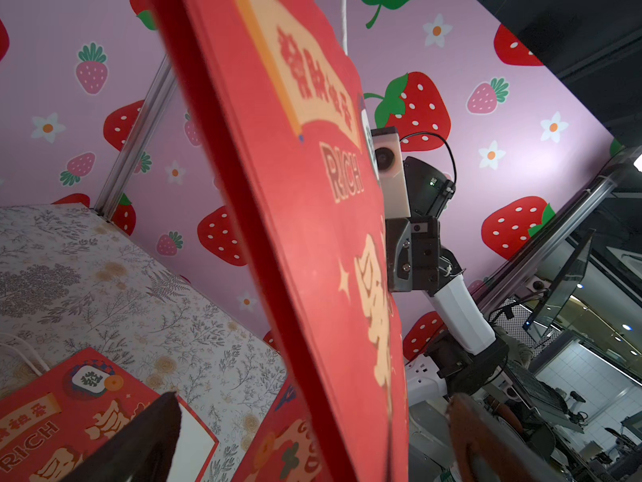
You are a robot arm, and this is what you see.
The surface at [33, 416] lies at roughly 13.2 in from the camera.
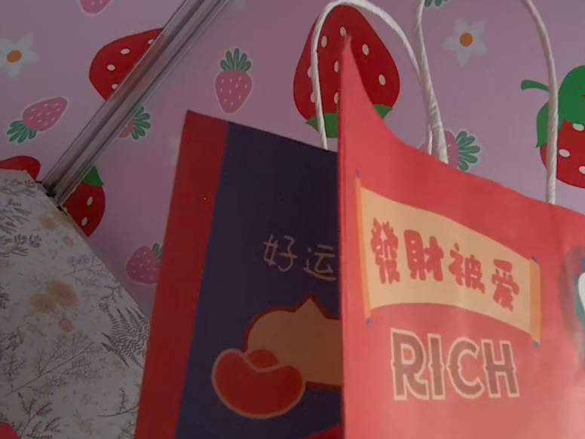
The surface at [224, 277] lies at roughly 4.9 in from the camera.
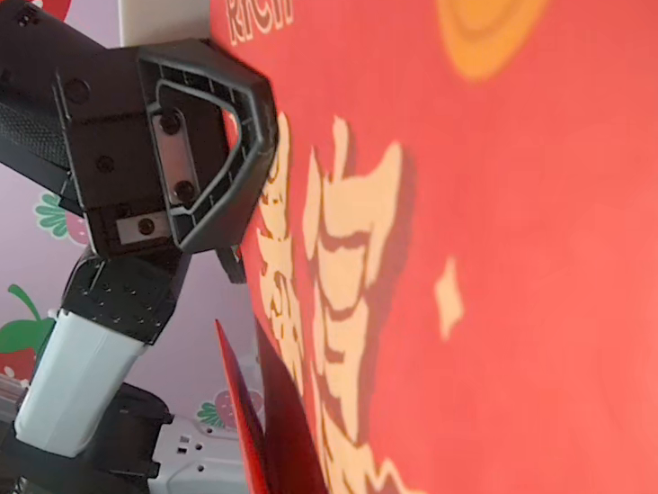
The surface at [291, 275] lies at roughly 5.7 in from the camera.
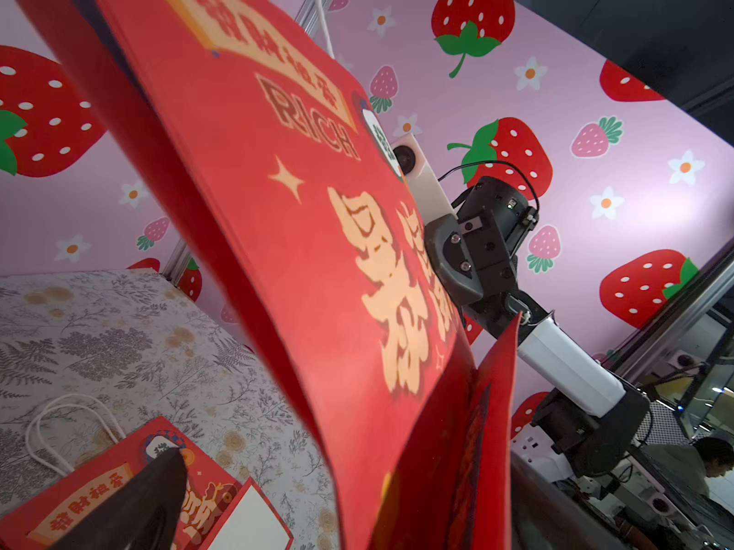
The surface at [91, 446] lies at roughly 14.2 in from the camera.
